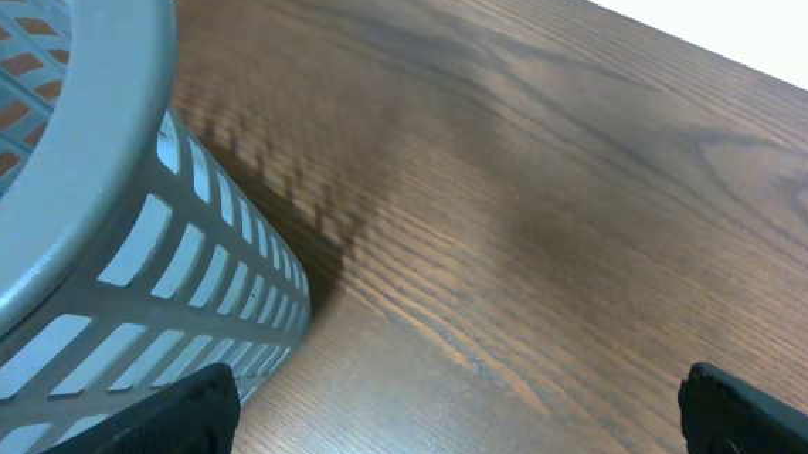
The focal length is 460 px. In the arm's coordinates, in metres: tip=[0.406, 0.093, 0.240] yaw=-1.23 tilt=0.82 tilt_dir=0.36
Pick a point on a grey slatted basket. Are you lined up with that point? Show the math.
Grey slatted basket: at (153, 288)
Spot straight below the gripper: (454, 398)
Error right in the picture ≈ -0.098 m
Error up in the picture ≈ 0.031 m
Picture right, in the arm's axes = (cos(yaw), sin(yaw)) = (cos(-1.23), sin(-1.23)) = (0.334, -0.942)
Picture up, in the arm's axes = (-sin(yaw), cos(yaw)) = (0.942, 0.334)
Move = error right × picture right + error up × picture up = -0.098 × (0.334, -0.942) + 0.031 × (0.942, 0.334) = (-0.004, 0.103) m
Target = tip + move = (0.406, 0.093) + (-0.004, 0.103) = (0.402, 0.196) m
Length of the move = √((-0.004)² + 0.103²) = 0.103 m
Lined up (within 0.02 m)? 0.103 ≥ 0.02, so no
